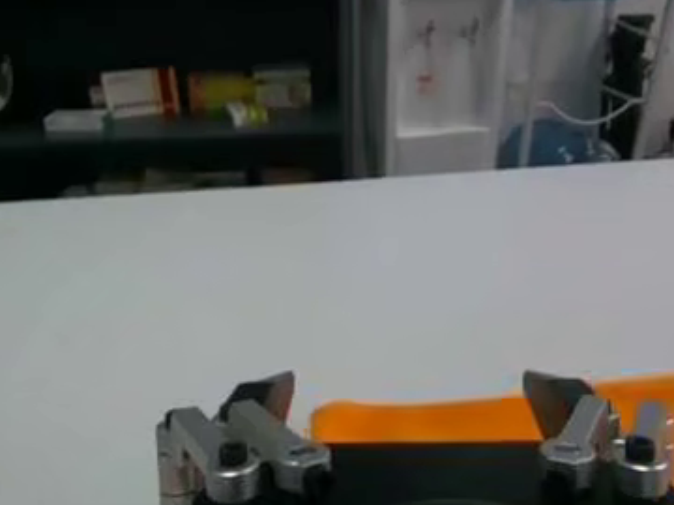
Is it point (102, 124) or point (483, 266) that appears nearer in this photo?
point (483, 266)

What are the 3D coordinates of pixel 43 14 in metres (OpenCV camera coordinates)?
(-0.699, -0.571, 1.517)

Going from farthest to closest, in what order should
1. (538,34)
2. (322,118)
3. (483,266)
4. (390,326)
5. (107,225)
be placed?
(322,118), (538,34), (107,225), (483,266), (390,326)

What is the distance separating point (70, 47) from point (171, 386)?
1.491 metres

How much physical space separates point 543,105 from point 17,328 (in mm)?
1739

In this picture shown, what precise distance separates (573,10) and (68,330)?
5.720 ft

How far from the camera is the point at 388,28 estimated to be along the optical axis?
1310 millimetres

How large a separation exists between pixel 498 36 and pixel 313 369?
122.8 centimetres

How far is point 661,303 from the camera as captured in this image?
35.3 centimetres

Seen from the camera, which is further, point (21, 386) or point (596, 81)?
point (596, 81)

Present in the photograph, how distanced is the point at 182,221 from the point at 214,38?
4.153 ft

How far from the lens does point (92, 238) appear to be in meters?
0.435

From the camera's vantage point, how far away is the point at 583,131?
169.9 cm

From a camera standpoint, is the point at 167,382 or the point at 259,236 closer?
the point at 167,382

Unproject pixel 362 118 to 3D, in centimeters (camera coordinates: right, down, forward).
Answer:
(6.9, -35.0, 161.7)

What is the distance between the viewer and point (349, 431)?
28.0 cm

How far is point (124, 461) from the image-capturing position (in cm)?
27.6

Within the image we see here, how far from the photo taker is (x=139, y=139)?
1.459 m

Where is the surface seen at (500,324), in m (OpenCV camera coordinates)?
(0.093, 0.041, 0.343)

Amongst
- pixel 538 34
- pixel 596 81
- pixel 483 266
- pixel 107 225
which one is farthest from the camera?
pixel 596 81

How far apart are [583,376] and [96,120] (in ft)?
4.672

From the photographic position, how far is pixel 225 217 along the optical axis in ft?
1.485

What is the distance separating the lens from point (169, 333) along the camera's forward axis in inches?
13.69
